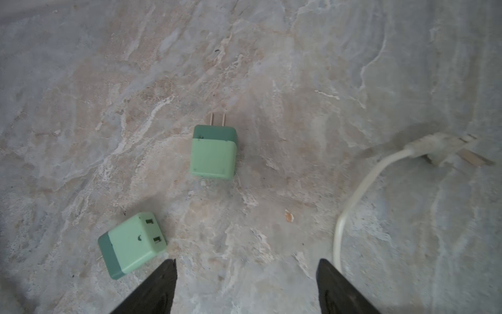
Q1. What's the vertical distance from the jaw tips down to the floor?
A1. 8.3 cm

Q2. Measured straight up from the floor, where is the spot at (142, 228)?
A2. 2.6 cm

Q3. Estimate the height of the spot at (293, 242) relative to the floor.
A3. 0.0 cm

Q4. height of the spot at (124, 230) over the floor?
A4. 2.6 cm

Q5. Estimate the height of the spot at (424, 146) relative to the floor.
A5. 1.7 cm

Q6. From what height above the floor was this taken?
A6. 18.3 cm

